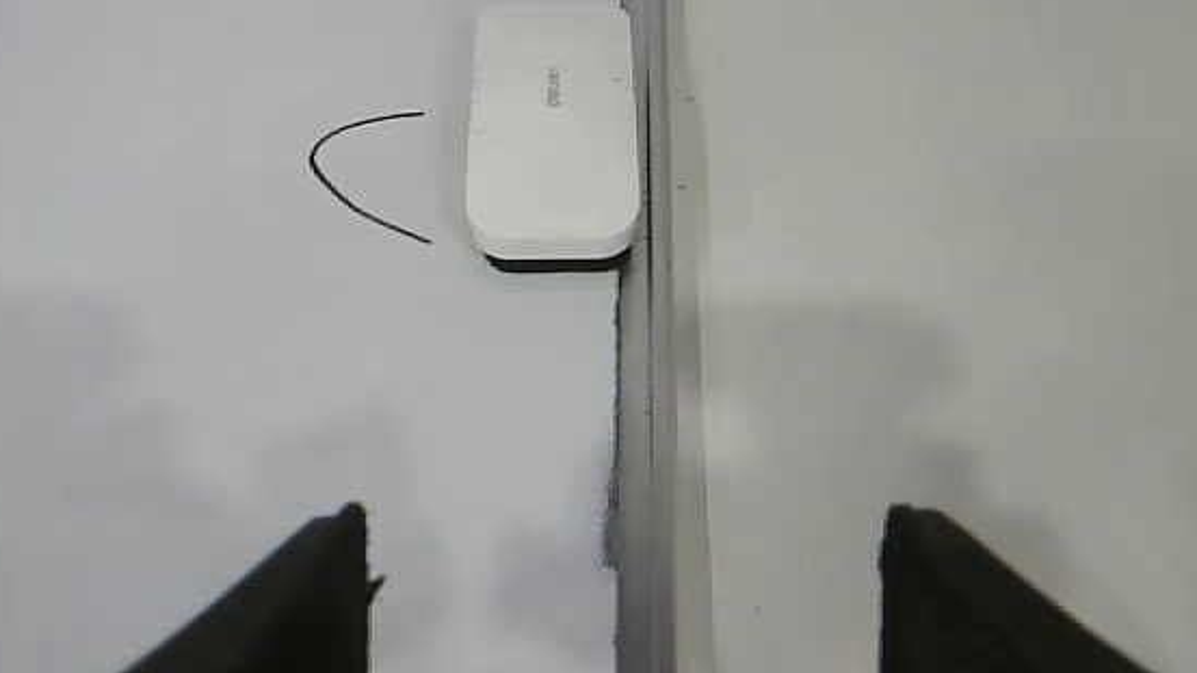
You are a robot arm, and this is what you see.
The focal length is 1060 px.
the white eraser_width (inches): 2.3
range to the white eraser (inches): 15.0
